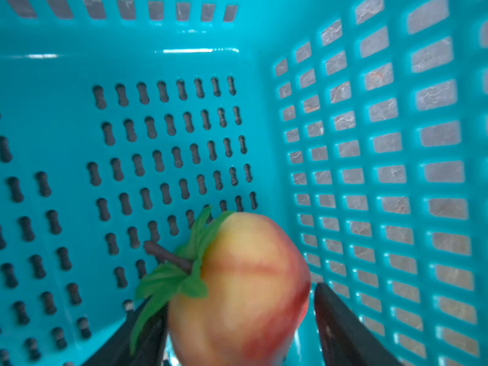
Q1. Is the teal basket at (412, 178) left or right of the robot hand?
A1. Right

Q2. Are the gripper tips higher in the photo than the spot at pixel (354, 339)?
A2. Yep

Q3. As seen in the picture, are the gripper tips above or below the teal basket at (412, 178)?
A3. Below

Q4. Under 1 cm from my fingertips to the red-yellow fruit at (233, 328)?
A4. Nope

